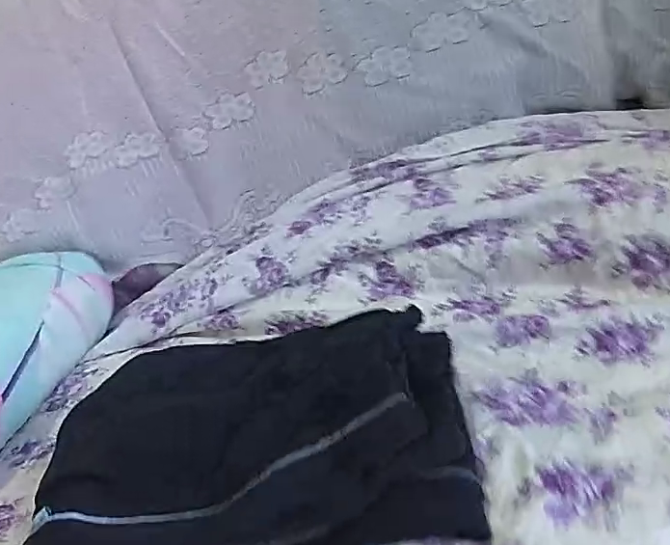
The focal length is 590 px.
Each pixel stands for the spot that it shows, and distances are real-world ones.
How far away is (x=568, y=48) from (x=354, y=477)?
1.517 feet

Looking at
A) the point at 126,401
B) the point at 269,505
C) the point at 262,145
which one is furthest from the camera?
the point at 262,145

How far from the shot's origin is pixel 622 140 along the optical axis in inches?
20.03

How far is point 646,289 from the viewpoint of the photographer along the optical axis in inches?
16.77

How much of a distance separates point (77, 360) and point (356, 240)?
309 mm

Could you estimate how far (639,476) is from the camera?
0.890 feet

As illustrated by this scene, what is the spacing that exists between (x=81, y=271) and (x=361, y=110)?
1.125 feet

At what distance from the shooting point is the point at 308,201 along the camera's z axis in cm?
58.0

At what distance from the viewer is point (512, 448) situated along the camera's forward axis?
12.58 inches

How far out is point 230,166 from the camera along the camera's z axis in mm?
619

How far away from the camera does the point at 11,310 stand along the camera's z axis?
20.23 inches

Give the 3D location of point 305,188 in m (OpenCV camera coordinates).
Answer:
(-0.030, -0.087, 0.605)

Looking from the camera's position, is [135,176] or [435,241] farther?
[135,176]

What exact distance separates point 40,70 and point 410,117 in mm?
405

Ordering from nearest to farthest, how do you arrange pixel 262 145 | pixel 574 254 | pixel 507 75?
pixel 574 254, pixel 507 75, pixel 262 145

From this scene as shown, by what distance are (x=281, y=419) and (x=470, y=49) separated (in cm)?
40.2

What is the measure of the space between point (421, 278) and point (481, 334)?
0.086 meters

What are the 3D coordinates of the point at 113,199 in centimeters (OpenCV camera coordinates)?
(-24.4, -9.2, 63.4)

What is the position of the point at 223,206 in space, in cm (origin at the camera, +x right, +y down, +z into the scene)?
(-11.9, -7.4, 63.9)

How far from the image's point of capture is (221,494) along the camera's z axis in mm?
289

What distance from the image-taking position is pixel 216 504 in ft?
0.933

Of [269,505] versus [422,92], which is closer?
[269,505]

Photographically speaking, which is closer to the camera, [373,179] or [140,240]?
[373,179]
